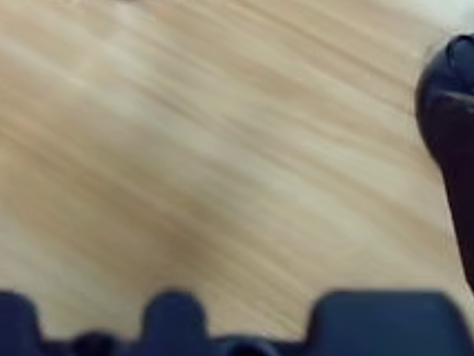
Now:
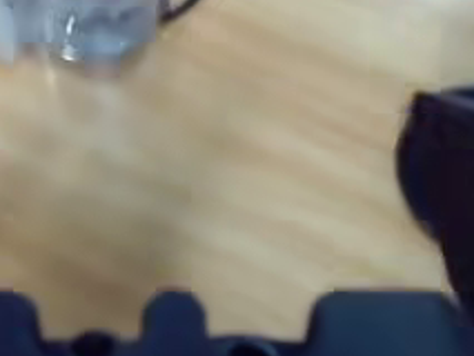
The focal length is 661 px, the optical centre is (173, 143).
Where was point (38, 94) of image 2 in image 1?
[61, 6]
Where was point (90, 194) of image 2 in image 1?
[105, 108]
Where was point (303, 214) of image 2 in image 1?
[318, 144]
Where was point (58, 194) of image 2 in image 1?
[74, 106]
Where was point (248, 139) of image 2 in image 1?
[267, 68]
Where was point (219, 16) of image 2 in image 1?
out of view
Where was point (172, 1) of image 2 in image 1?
out of view
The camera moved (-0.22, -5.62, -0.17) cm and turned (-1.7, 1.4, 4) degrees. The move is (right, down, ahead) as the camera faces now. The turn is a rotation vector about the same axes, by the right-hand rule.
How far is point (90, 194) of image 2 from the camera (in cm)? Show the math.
In image 1: (105, 108)
Lens distortion: small
Without the rotation = (105, 108) rotated by (1.7, -1.4, -4) degrees = (86, 94)
Parallax in y = 94 − 194 = -100 px
Pixels from centre = 94 − 143 = -49 px
Depth = (focal length × move down − pixels from centre × move ahead) ÷ parallax = (661 × (-5.62) − (-49) × (-0.17)) ÷ (-100) = (-3714.82 − 8.33) ÷ (-100) = -3723.15 ÷ (-100) = 37.2 cm
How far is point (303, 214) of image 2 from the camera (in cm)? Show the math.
In image 1: (318, 144)
Lens distortion: small
Without the rotation = (318, 144) rotated by (1.7, -1.4, -4) degrees = (300, 115)
Parallax in y = 115 − 214 = -99 px
Pixels from centre = 115 − 143 = -28 px
Depth = (focal length × move down − pixels from centre × move ahead) ÷ parallax = (661 × (-5.62) − (-28) × (-0.17)) ÷ (-99) = (-3714.82 − 4.76) ÷ (-99) = -3719.58 ÷ (-99) = 37.6 cm
